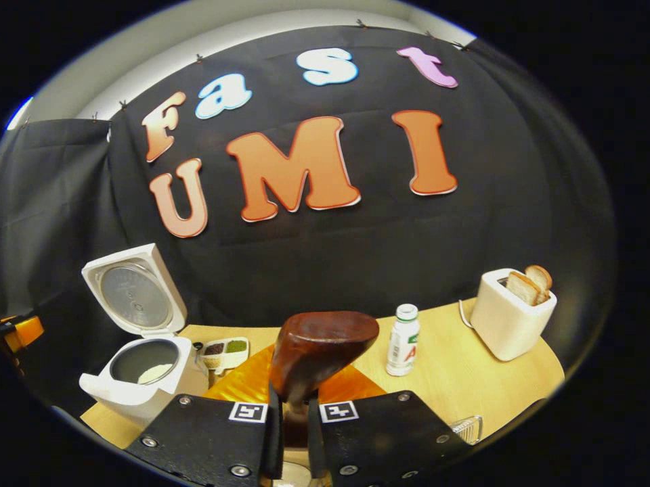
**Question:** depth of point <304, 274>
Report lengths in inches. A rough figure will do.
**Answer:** 27 inches.

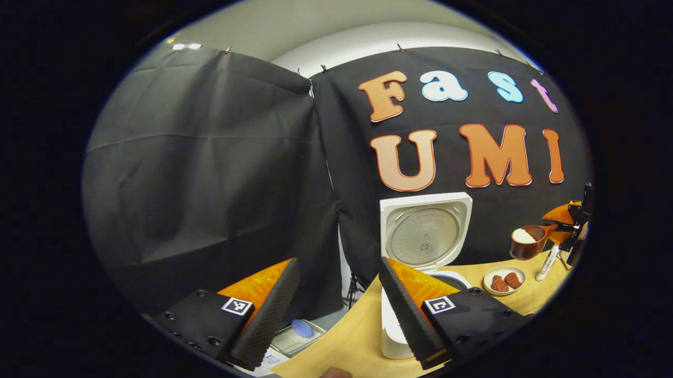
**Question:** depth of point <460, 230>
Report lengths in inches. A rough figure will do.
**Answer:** 13 inches.

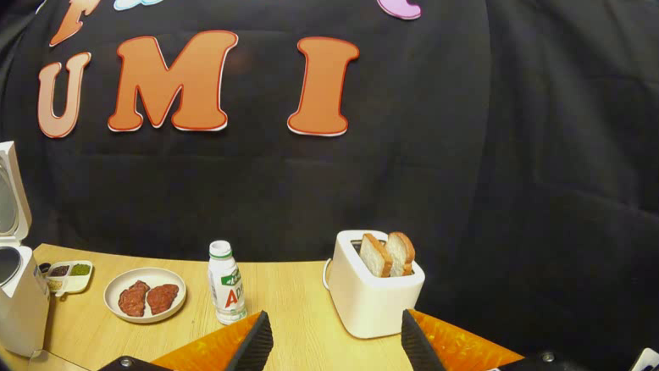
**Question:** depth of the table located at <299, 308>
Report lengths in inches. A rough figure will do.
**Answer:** 20 inches.

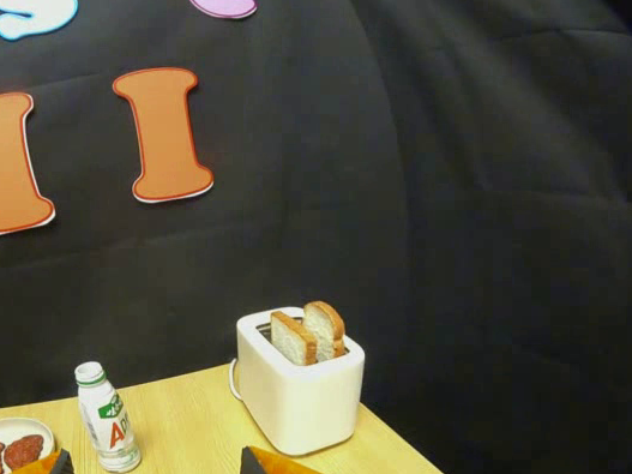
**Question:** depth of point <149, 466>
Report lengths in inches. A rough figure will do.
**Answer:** 16 inches.

